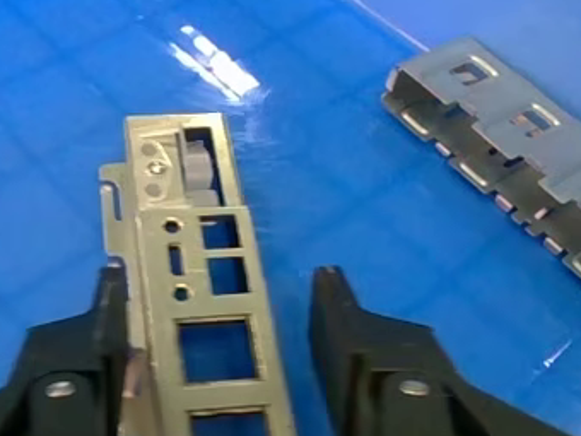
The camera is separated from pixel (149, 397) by 153 mm.
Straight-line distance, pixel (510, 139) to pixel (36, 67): 137 mm.
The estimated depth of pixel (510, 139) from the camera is 214 mm.
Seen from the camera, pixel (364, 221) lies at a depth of 207 mm.
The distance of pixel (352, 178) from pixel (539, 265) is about 54 mm.
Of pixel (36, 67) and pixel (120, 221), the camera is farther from pixel (36, 67).
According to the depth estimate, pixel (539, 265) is 208 mm from the camera.
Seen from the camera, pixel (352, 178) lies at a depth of 216 mm.
